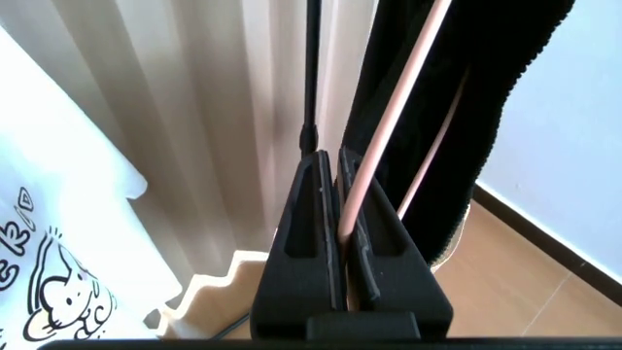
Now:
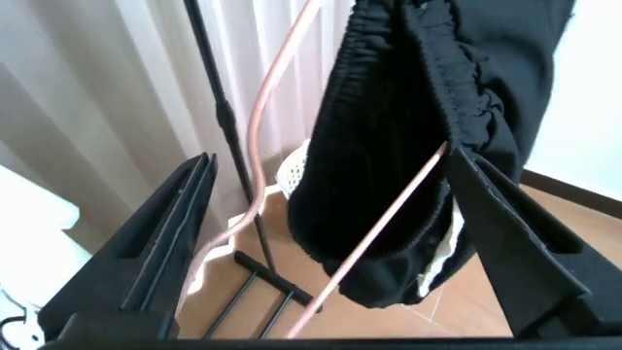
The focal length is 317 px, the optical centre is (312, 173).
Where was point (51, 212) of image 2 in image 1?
[123, 181]
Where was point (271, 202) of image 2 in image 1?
hidden
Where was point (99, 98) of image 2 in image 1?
[199, 87]
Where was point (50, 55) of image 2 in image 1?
[171, 40]
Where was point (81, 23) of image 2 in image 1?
[206, 18]
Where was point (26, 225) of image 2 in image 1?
[100, 188]
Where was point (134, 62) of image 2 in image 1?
[240, 63]
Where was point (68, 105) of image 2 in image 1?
[171, 87]
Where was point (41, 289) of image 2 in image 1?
[92, 250]
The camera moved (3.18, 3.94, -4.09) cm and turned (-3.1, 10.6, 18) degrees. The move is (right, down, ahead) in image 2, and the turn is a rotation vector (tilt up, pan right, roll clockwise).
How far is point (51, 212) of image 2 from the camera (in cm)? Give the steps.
Match in image 1: (123, 181)
Lens distortion: too large to triangulate
Depth: about 54.8 cm
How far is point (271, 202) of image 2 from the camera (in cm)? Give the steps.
Match in image 1: hidden, so can't triangulate
Depth: about 144.8 cm
